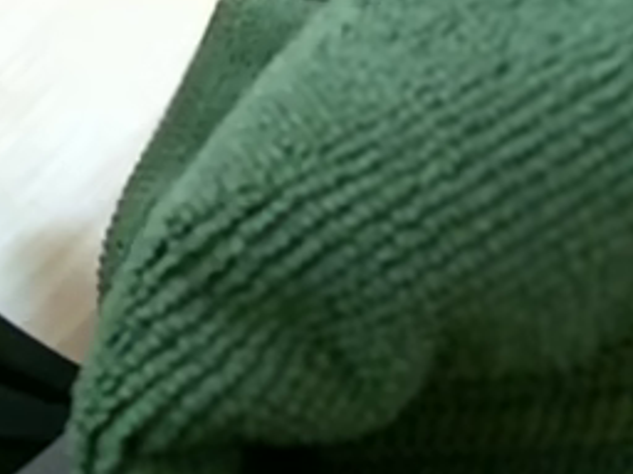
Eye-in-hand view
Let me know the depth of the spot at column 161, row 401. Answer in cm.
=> 9.0 cm
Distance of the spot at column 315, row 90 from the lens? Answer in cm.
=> 9.8 cm
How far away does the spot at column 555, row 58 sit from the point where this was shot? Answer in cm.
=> 9.4 cm
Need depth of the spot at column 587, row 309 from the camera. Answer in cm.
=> 9.8 cm
